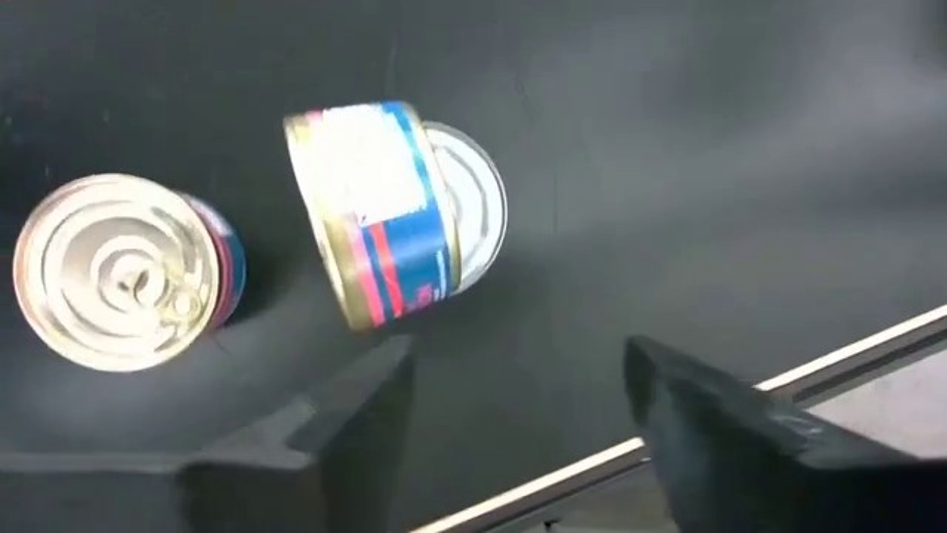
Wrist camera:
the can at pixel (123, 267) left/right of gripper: left
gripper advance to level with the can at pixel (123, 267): 10 centimeters
